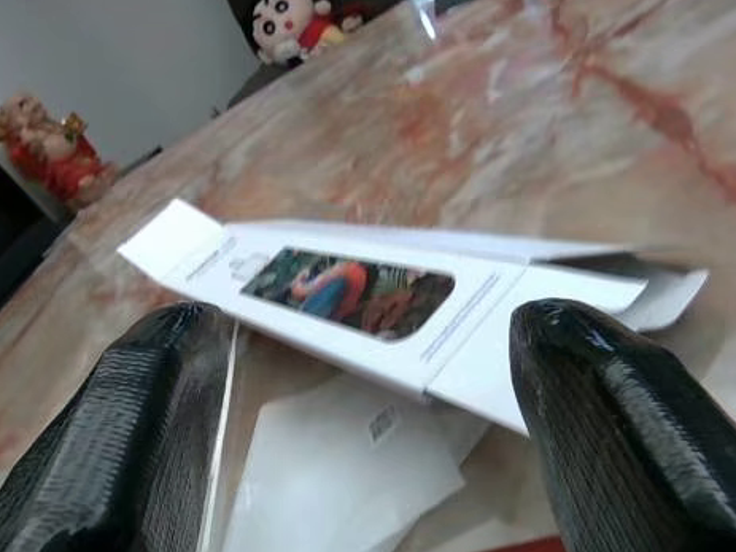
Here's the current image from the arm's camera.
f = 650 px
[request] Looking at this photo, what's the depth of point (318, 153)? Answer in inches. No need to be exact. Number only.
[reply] 23
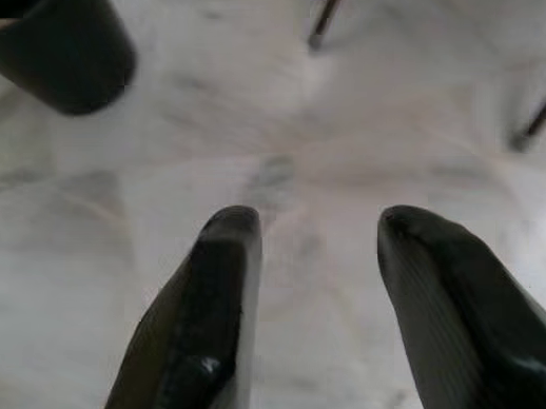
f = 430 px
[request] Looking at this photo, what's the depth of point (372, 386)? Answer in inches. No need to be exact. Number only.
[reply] 26
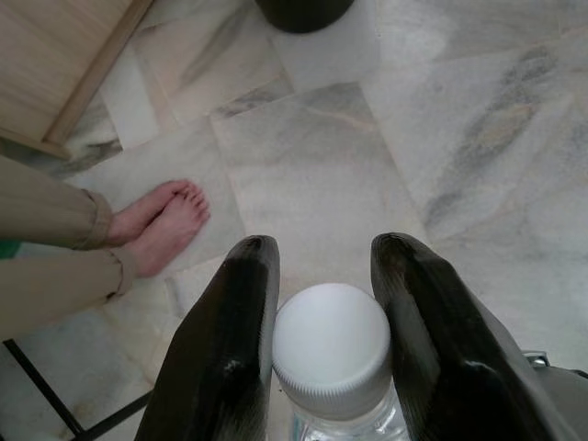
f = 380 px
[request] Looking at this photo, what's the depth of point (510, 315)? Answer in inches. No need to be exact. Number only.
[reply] 25
